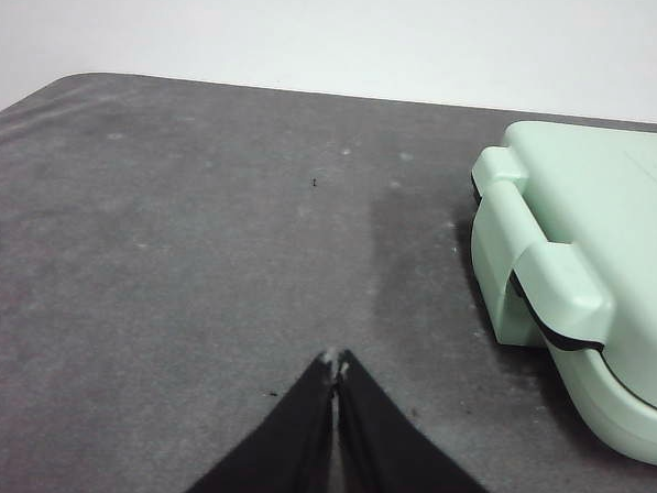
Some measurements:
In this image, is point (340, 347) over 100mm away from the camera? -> yes
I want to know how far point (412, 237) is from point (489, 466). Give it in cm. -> The distance of point (412, 237) from point (489, 466) is about 20cm.
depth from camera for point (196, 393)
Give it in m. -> In camera coordinates, point (196, 393) has a depth of 0.25m.
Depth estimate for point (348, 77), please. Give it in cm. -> Relative to the camera, point (348, 77) sits at a depth of 68cm.
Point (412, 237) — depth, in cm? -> In camera coordinates, point (412, 237) has a depth of 39cm.
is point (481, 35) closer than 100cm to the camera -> yes
